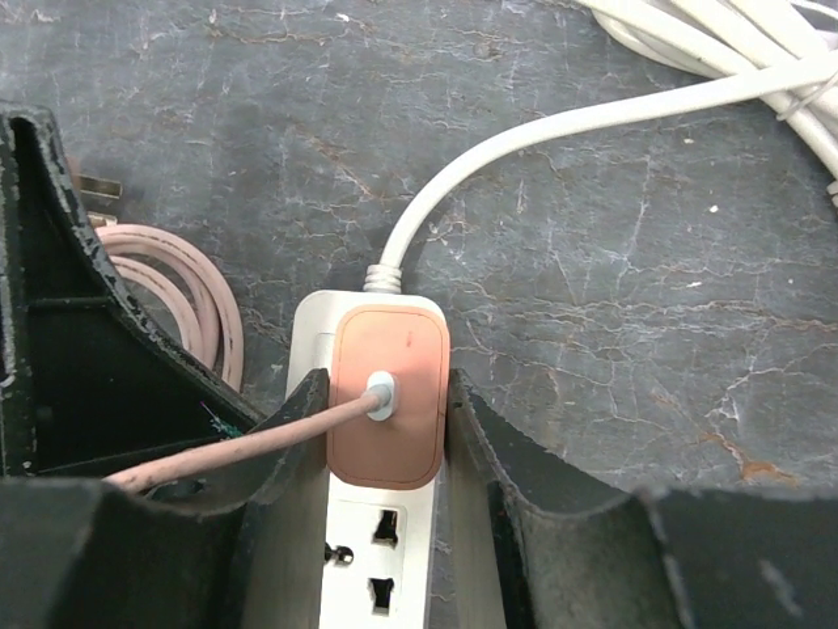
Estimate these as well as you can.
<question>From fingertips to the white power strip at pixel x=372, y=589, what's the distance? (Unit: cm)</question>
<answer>My estimate: 6.5cm.</answer>
